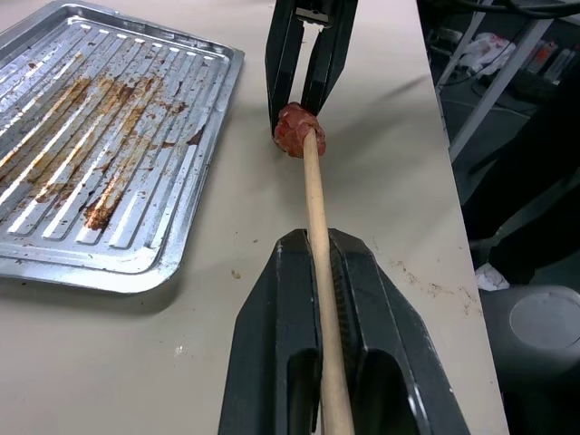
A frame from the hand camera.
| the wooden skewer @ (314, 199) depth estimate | 12.4 centimeters |
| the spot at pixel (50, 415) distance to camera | 9.9 centimeters |
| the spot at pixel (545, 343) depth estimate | 29.8 centimeters |
